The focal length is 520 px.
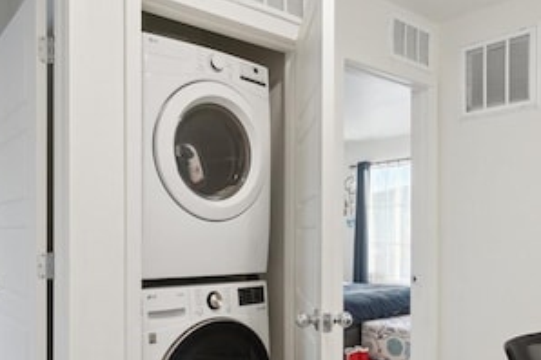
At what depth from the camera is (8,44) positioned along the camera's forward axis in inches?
82.2

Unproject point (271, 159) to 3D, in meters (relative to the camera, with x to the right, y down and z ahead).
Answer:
(0.00, -0.09, 2.44)

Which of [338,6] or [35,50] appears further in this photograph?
[338,6]

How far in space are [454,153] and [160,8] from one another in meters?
1.87

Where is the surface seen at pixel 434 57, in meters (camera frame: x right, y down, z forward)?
(0.94, -0.69, 3.17)

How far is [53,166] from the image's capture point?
1762 millimetres

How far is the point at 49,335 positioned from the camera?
173 cm

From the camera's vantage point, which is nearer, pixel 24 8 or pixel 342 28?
pixel 24 8

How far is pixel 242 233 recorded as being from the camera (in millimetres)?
2180

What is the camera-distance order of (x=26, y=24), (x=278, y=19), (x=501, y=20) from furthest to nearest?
(x=501, y=20) > (x=278, y=19) > (x=26, y=24)

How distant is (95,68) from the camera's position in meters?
1.75

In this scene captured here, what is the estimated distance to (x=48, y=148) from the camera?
1780 mm

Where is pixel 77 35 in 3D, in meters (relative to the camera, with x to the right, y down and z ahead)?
(-0.63, -0.46, 1.72)

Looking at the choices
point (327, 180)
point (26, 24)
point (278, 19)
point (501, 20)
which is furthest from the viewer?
point (501, 20)

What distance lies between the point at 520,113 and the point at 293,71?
4.14ft

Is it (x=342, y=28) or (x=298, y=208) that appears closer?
(x=298, y=208)

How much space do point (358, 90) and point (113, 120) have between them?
3449 mm

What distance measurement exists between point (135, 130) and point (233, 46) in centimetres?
100

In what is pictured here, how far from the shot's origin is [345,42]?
2679 mm

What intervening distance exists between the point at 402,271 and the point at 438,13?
437 cm

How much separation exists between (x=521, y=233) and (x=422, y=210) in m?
0.55

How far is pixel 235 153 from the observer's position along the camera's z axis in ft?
7.50

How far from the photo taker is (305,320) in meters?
1.61
